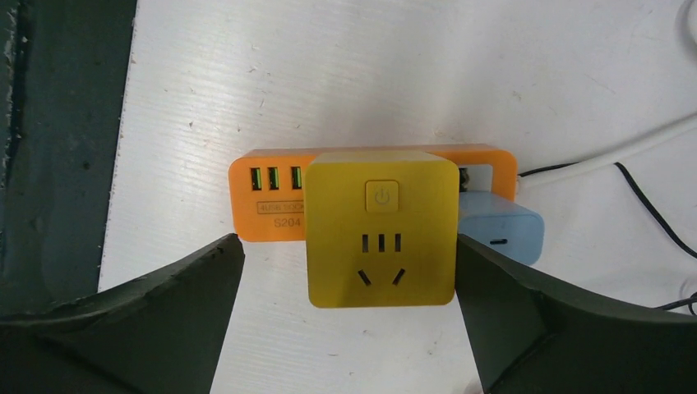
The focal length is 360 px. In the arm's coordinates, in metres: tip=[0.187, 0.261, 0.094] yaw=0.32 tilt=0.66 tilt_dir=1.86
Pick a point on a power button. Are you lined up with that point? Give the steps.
Power button: at (380, 189)
Going straight down, the gripper lands at: (346, 242)
Gap right in the image ≈ 0.013 m
Gap up in the image ≈ 0.025 m
Image right, in the arm's axes = (cos(yaw), sin(yaw)) = (cos(0.32), sin(0.32)) = (0.949, 0.315)
Image up, in the arm's axes = (-sin(yaw), cos(yaw)) = (-0.315, 0.949)
Move = gap right * image right + gap up * image up = 0.013 * (0.949, 0.315) + 0.025 * (-0.315, 0.949) = (0.004, 0.028) m
Target = tip + move = (0.187, 0.261) + (0.004, 0.028) = (0.191, 0.289) m
Length of the move = sqrt(0.004^2 + 0.028^2) = 0.028 m
Lined up (within 0.02 m)? 0.028 >= 0.02, so no
